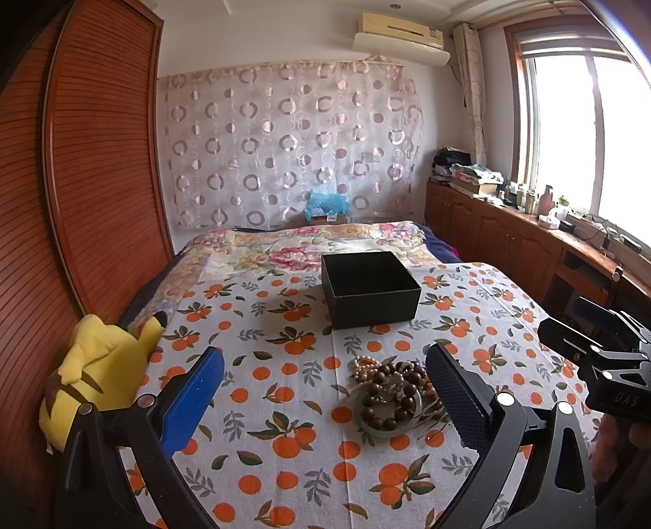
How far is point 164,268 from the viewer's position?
108.6 cm

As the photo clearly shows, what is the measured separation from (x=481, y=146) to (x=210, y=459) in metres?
2.489

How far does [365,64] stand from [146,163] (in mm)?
1883

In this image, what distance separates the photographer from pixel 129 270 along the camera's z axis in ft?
2.685

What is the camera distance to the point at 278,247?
53.10 inches

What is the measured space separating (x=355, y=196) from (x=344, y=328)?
6.572 ft

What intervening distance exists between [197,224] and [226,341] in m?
2.103

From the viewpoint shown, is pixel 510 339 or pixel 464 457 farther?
pixel 510 339

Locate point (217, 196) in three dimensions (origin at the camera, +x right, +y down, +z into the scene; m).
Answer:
(-0.943, -0.710, 1.982)

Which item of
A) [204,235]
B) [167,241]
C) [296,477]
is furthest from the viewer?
[204,235]

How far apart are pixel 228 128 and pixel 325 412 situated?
7.141 feet

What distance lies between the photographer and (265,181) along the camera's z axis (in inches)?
78.53

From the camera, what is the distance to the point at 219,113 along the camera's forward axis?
1630 mm

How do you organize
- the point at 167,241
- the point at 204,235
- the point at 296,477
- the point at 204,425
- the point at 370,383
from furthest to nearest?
the point at 204,235 → the point at 167,241 → the point at 370,383 → the point at 204,425 → the point at 296,477

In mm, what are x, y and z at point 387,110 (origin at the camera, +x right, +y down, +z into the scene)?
(551, -1461, 1787)

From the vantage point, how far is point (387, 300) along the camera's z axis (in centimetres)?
33.7

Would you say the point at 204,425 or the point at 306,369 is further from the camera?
the point at 306,369

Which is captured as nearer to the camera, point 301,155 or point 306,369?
point 306,369

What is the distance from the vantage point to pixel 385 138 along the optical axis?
1916 millimetres

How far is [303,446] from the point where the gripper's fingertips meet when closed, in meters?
0.149

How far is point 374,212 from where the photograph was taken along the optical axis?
2.232m

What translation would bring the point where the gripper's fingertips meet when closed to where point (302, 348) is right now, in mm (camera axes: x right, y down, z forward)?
(-29, 59, 189)

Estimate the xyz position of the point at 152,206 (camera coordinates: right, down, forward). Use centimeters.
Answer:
(-86.8, -35.5, 100.8)

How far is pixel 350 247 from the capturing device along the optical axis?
1.345m

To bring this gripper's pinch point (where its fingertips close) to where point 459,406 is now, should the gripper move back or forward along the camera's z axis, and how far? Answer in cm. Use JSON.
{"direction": "back", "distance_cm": 5.7}

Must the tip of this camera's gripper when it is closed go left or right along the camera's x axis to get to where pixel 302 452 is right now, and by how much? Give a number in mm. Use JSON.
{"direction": "left", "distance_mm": 21}

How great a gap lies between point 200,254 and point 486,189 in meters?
1.966
